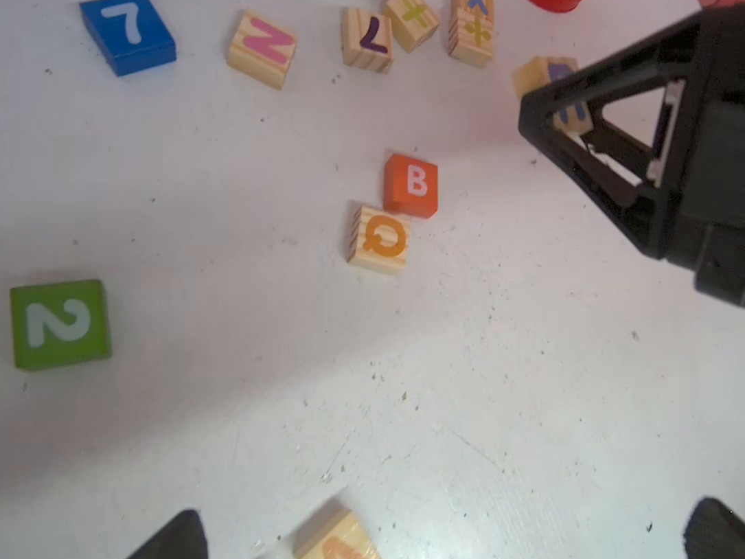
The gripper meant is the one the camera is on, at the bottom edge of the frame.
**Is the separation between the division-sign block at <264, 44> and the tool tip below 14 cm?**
no

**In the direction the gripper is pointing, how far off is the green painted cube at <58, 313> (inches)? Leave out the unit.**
3.7

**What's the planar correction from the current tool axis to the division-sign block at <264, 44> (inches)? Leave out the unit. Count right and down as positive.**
-3.5, -3.1

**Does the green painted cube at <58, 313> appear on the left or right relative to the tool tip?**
left

